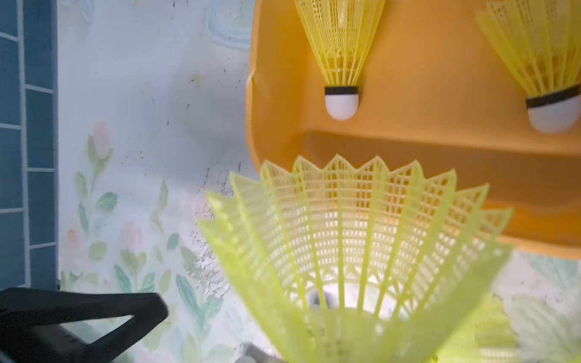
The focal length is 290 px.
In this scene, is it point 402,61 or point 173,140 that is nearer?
point 402,61

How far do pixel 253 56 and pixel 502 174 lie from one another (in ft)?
0.622

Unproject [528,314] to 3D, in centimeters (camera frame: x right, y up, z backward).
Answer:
(16.6, -8.6, -17.3)

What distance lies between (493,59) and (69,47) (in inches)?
21.89

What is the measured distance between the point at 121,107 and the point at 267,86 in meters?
0.284

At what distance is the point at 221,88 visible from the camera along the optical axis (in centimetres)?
33.1

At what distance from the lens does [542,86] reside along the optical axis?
0.150 m

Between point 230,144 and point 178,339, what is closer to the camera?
point 230,144

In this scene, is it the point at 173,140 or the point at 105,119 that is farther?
the point at 105,119

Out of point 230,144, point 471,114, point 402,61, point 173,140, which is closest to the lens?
point 471,114

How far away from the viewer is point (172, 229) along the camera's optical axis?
380 mm

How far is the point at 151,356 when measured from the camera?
0.413 metres

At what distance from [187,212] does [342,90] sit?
0.233 m

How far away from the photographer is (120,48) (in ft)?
1.401

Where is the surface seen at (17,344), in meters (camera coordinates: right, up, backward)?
(-0.139, -0.080, -0.170)

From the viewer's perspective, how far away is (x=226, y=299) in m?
0.332

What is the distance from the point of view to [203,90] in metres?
0.346

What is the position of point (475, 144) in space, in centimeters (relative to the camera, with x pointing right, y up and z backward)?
(13.2, 2.5, -19.1)

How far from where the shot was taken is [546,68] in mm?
148

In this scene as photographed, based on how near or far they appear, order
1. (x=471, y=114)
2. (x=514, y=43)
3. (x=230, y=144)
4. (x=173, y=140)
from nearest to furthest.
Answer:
(x=514, y=43) → (x=471, y=114) → (x=230, y=144) → (x=173, y=140)

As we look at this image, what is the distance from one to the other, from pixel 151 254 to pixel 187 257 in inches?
2.64

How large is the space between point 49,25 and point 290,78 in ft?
1.715

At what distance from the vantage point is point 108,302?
177mm
